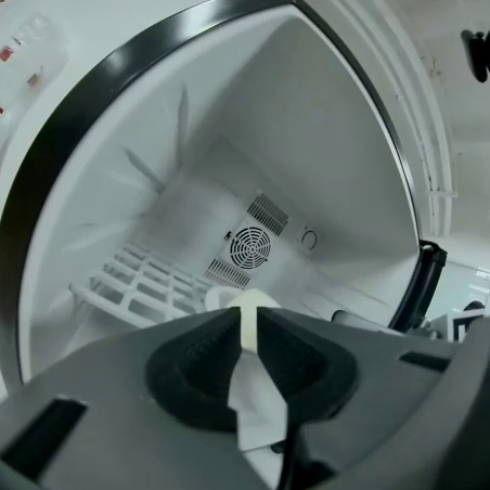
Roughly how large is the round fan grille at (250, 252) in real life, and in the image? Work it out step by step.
Actual size ≈ 7.8 cm
Endpoints: (250, 227), (250, 268)
Size in the image = 268 - 227 = 41 px
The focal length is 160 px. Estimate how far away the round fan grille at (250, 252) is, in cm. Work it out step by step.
Distance from the camera = focal length × actual size / size in the image = 160 × 7.8 / 41 = 30.4 cm
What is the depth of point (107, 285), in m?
0.092
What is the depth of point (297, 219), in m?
0.340
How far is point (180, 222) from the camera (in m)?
0.243
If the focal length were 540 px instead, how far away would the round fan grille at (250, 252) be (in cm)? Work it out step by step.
Distance from the camera = focal length × actual size / size in the image = 540 × 7.8 / 41 = 102.7 cm
